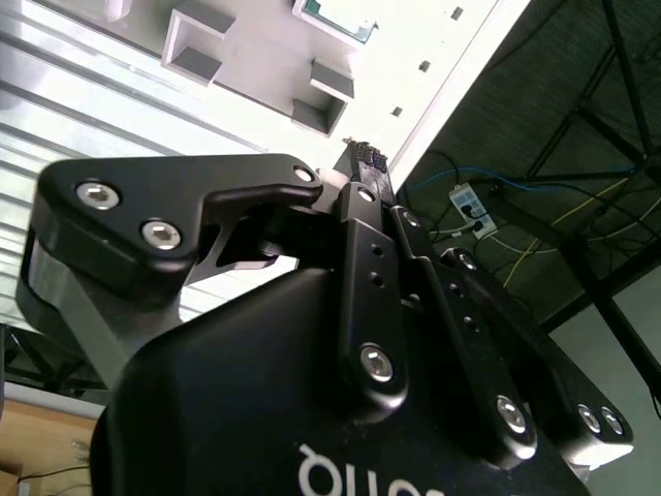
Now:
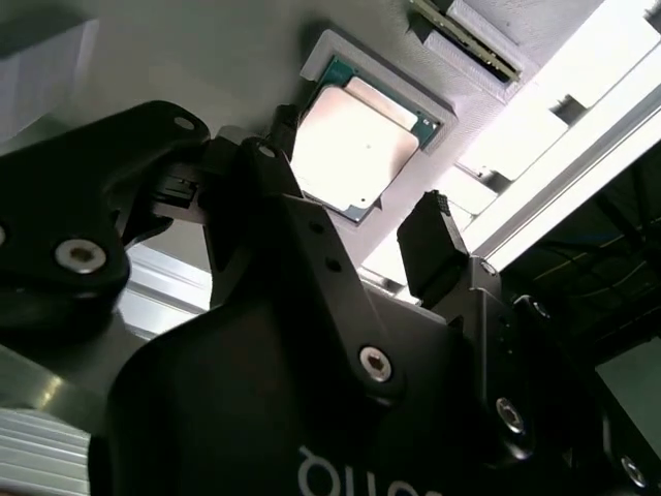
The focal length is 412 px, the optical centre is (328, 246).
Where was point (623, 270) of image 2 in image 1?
[642, 206]
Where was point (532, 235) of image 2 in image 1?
[484, 56]
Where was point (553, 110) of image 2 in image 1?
out of view
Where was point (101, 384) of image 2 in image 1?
on the gripper
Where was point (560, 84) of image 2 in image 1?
out of view
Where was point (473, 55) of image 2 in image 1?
out of view
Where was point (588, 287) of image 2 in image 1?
[609, 227]
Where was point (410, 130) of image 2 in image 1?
out of view
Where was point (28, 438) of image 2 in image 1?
hidden
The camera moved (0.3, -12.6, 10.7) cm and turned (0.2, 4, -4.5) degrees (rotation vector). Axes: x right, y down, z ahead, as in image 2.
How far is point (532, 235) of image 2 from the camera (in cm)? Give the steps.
In image 1: (484, 56)
Lens distortion: small
Corrected for the turn = (484, 56) rotated by (-0.2, -4, 4.5) degrees = (466, 74)
Disparity in y = 74 − 235 = -161 px
Pixels from centre = 74 − 246 = -172 px
Depth = (focal length × move down − pixels from centre × move ahead) ÷ disparity = (412 × (-12.6) − (-172) × 10.7) ÷ (-161) = (-5191.2 − (-1840.4)) ÷ (-161) = -3350.8 ÷ (-161) = 20.8 cm
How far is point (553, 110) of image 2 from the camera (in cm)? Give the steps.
In image 1: out of view, so can't triangulate
Depth by eye ≈ 16.5 cm
